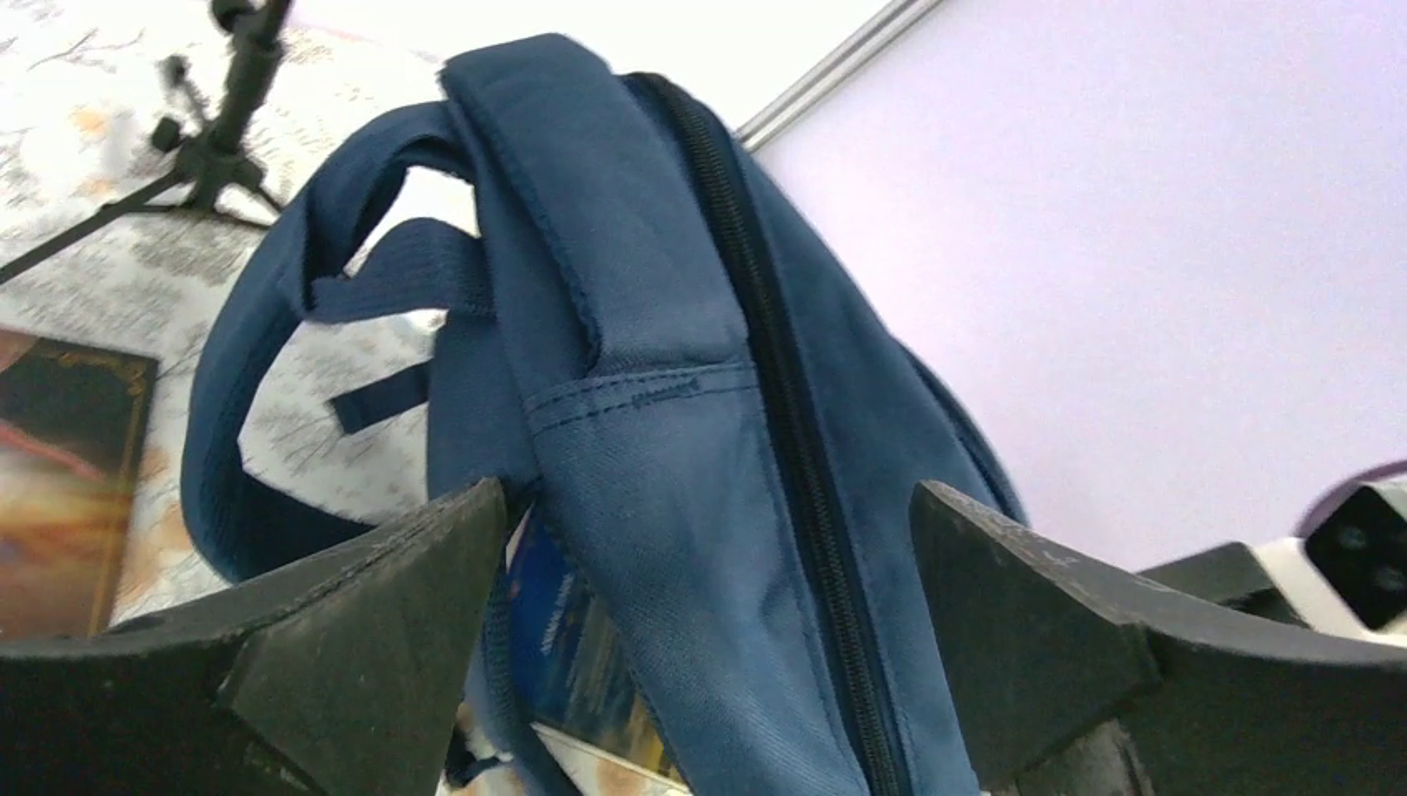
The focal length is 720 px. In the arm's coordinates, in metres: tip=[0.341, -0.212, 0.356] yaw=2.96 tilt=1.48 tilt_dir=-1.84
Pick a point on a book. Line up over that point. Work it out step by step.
Book: at (75, 388)
Where the gripper would land: (654, 515)
Error right in the image ≈ -0.125 m
Error up in the image ≈ 0.132 m
Image right, in the arm's axes = (cos(yaw), sin(yaw)) = (cos(2.96), sin(2.96)) = (-0.984, 0.181)
Image up, in the arm's axes = (-sin(yaw), cos(yaw)) = (-0.181, -0.984)
Move = error right · image right + error up · image up = -0.125 · (-0.984, 0.181) + 0.132 · (-0.181, -0.984) = (0.099, -0.153) m
Goal = tip + move = (0.341, -0.212) + (0.099, -0.153) = (0.440, -0.365) m
Distance to move = √(0.099² + (-0.153)²) = 0.182 m
Lined up before moving (within 0.02 m)? 0.182 ≥ 0.02, so no
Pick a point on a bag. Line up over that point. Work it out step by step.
Bag: at (666, 377)
Where the gripper would land: (654, 515)
Error right in the image ≈ -0.005 m
Error up in the image ≈ 0.031 m
Image right, in the arm's axes = (cos(yaw), sin(yaw)) = (cos(2.96), sin(2.96)) = (-0.984, 0.181)
Image up, in the arm's axes = (-sin(yaw), cos(yaw)) = (-0.181, -0.984)
Move = error right · image right + error up · image up = -0.005 · (-0.984, 0.181) + 0.031 · (-0.181, -0.984) = (-0.001, -0.031) m
Goal = tip + move = (0.341, -0.212) + (-0.001, -0.031) = (0.340, -0.243) m
Distance to move = √((-0.001)² + (-0.031)²) = 0.031 m
Lined up before moving (within 0.02 m)? 0.031 ≥ 0.02, so no
